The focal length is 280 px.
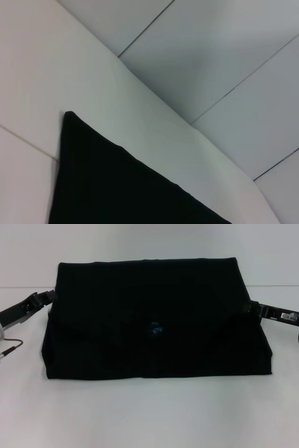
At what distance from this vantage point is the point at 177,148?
678mm

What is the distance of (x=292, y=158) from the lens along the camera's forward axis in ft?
3.290

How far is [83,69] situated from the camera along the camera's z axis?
56.7 centimetres

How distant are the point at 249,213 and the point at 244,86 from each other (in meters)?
0.397

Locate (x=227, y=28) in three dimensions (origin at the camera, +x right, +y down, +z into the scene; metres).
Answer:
(0.243, -0.255, 0.857)

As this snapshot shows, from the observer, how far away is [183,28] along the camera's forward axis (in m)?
0.852

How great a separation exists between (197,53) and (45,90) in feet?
1.939

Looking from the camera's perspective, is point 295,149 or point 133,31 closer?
point 133,31

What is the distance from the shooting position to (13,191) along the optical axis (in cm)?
24.6

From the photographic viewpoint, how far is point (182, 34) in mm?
859

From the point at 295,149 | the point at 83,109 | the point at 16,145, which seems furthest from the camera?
the point at 295,149

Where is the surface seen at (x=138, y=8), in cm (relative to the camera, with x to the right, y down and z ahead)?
(-2.2, -30.0, 81.7)

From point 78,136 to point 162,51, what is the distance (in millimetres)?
567

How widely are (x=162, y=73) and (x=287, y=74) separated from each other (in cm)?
40.2

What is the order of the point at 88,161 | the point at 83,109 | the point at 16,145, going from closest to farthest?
1. the point at 16,145
2. the point at 88,161
3. the point at 83,109

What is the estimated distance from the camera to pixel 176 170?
0.572m

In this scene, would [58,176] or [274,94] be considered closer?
[58,176]

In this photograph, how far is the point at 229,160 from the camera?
1037 millimetres

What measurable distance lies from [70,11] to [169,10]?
0.282 m

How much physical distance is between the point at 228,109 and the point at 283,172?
0.299 metres

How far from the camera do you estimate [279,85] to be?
934 millimetres

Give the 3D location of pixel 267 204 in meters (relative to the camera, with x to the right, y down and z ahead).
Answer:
(0.415, 0.314, 0.982)

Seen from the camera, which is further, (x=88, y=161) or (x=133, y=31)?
(x=133, y=31)
